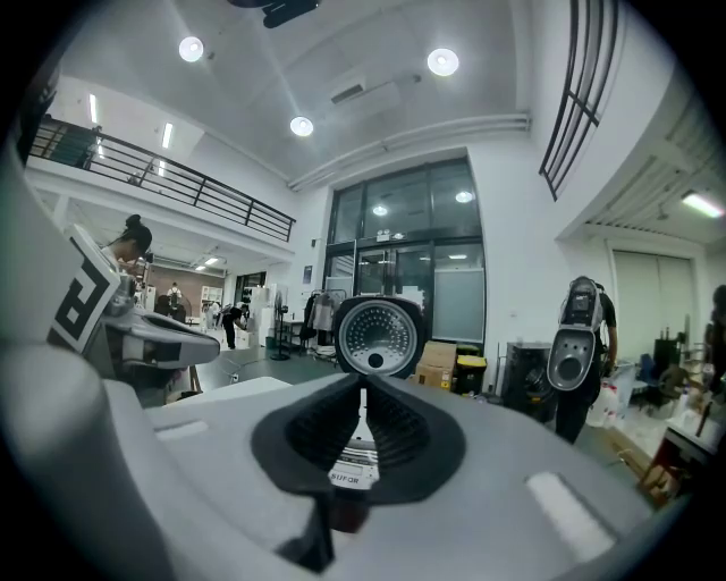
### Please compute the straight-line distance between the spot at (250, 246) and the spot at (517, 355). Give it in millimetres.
About 5026 millimetres, straight-line.

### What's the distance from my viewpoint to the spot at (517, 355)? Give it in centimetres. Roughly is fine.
Looks like 143 centimetres.

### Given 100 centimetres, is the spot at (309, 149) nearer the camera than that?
no

